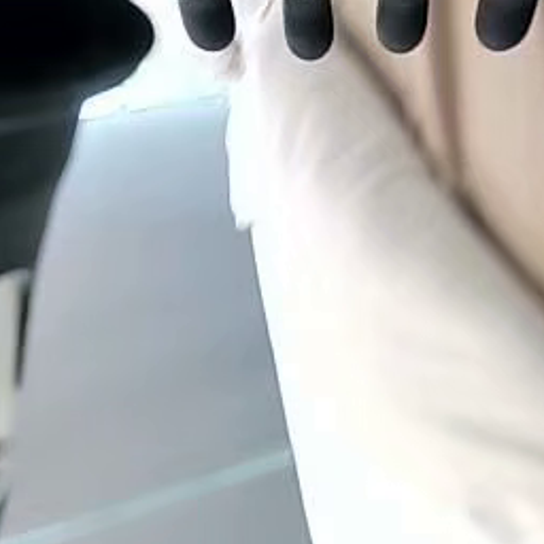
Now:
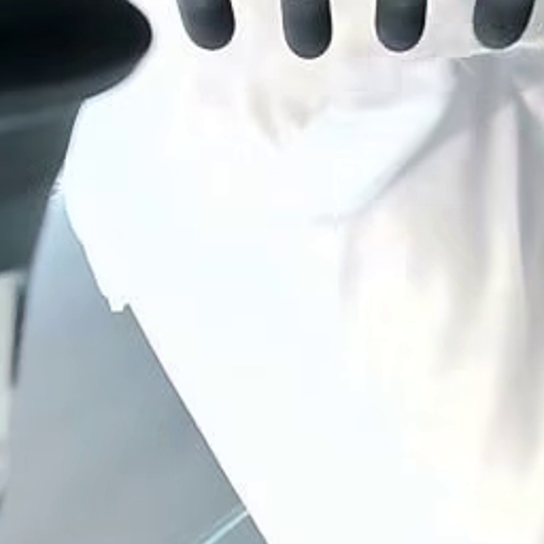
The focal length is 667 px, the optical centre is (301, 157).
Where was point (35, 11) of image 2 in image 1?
on the gripper
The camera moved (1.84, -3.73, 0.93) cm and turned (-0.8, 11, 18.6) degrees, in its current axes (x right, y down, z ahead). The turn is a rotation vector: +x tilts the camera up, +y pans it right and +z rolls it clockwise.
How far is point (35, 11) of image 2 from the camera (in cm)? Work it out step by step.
Match in image 1: it moves with the camera, so can't triangulate
Depth ≈ 5.9 cm
